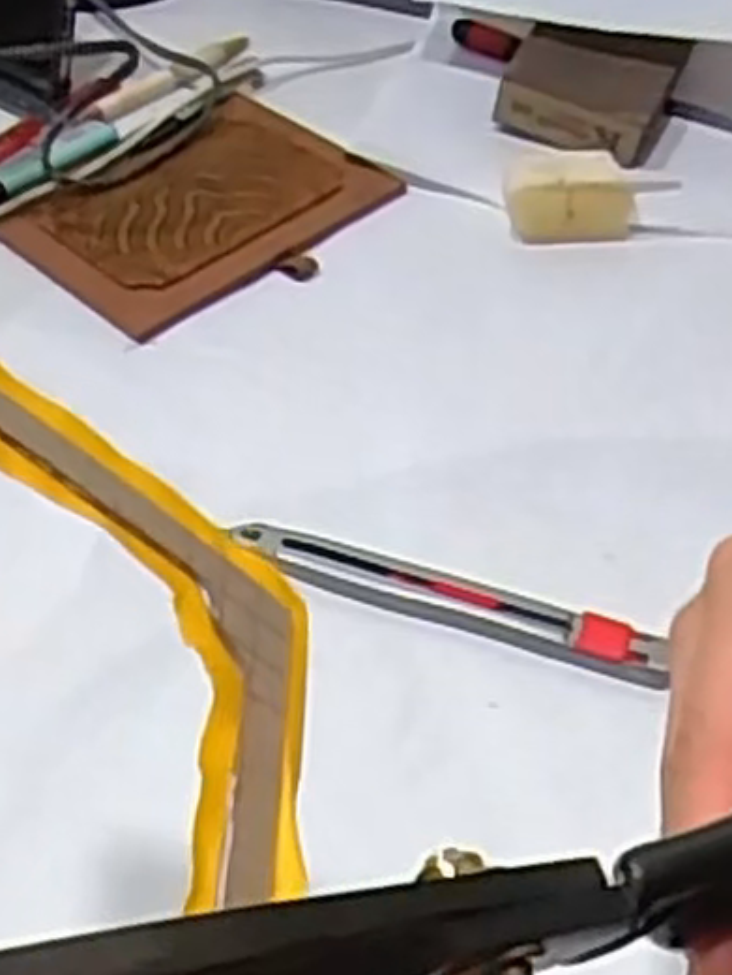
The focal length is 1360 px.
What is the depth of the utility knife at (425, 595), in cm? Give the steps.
Opposite edges: (233, 535), (666, 664)
Actual size across the line of sight ≈ 14.1 cm
Apparent size = √((666 - 233)² + (664 - 535)²) = 452 px
Distance from the camera = focal length × actual size / apparent size = 1360 × 14.1 / 452 = 42.4 cm
